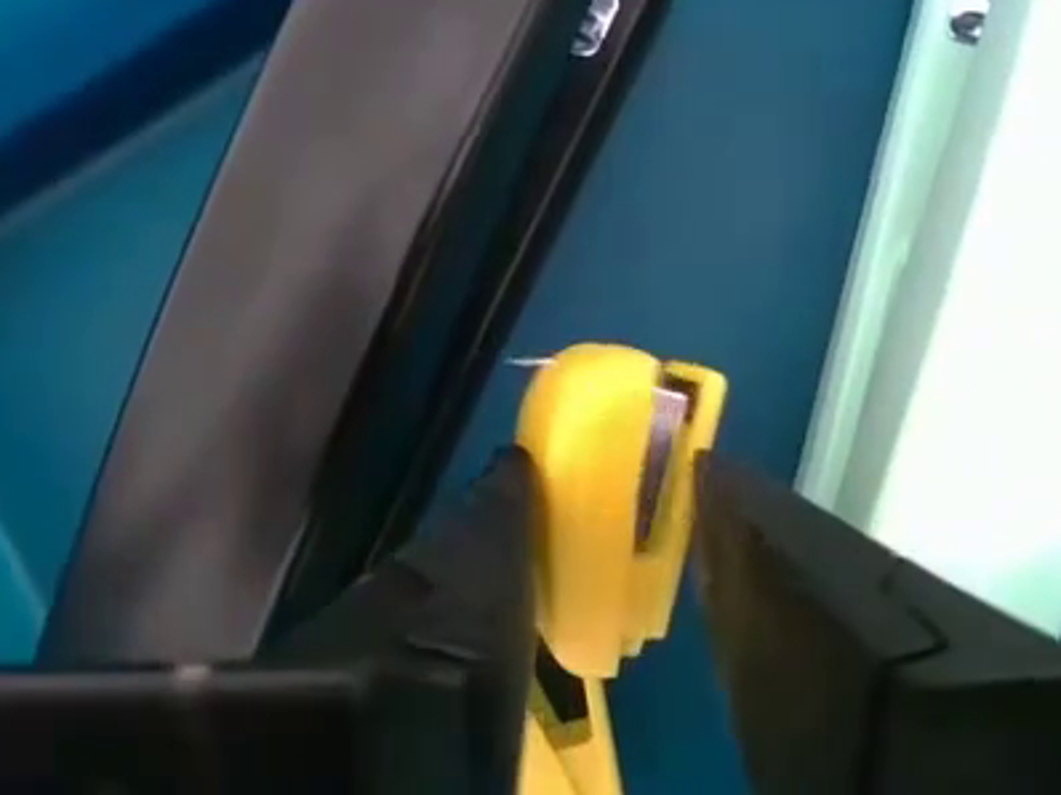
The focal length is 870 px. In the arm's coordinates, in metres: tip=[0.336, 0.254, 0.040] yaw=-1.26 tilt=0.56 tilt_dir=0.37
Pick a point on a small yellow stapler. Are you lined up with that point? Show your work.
Small yellow stapler: at (601, 492)
Where the gripper would land: (609, 477)
Offset right in the picture ≈ -0.002 m
Offset up in the picture ≈ -0.002 m
Picture right, in the arm's axes = (cos(yaw), sin(yaw)) = (cos(-1.26), sin(-1.26)) = (0.306, -0.952)
Picture up, in the arm's axes = (-sin(yaw), cos(yaw)) = (0.952, 0.306)
Move = offset right × picture right + offset up × picture up = -0.002 × (0.306, -0.952) + (-0.002) × (0.952, 0.306) = (-0.003, 0.001) m
Goal = tip + move = (0.336, 0.254) + (-0.003, 0.001) = (0.333, 0.255) m
Distance to move = √((-0.003)² + 0.001²) = 0.003 m
Lined up (within 0.02 m)? 0.003 < 0.02, so yes
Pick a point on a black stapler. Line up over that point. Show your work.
Black stapler: at (390, 238)
Where the gripper would land: (609, 477)
Offset right in the picture ≈ -0.026 m
Offset up in the picture ≈ 0.027 m
Picture right, in the arm's axes = (cos(yaw), sin(yaw)) = (cos(-1.26), sin(-1.26)) = (0.306, -0.952)
Picture up, in the arm's axes = (-sin(yaw), cos(yaw)) = (0.952, 0.306)
Move = offset right × picture right + offset up × picture up = -0.026 × (0.306, -0.952) + 0.027 × (0.952, 0.306) = (0.018, 0.033) m
Goal = tip + move = (0.336, 0.254) + (0.018, 0.033) = (0.354, 0.287) m
Distance to move = √(0.018² + 0.033²) = 0.038 m
Already lined up (within 0.02 m)? 0.038 ≥ 0.02, so no
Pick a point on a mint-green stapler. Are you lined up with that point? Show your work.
Mint-green stapler: at (1057, 238)
Where the gripper would land: (609, 477)
Offset right in the picture ≈ 0.054 m
Offset up in the picture ≈ 0.028 m
Picture right, in the arm's axes = (cos(yaw), sin(yaw)) = (cos(-1.26), sin(-1.26)) = (0.306, -0.952)
Picture up, in the arm's axes = (-sin(yaw), cos(yaw)) = (0.952, 0.306)
Move = offset right × picture right + offset up × picture up = 0.054 × (0.306, -0.952) + 0.028 × (0.952, 0.306) = (0.043, -0.043) m
Goal = tip + move = (0.336, 0.254) + (0.043, -0.043) = (0.379, 0.211) m
Distance to move = √(0.043² + (-0.043)²) = 0.061 m
Lined up (within 0.02 m)? 0.061 ≥ 0.02, so no
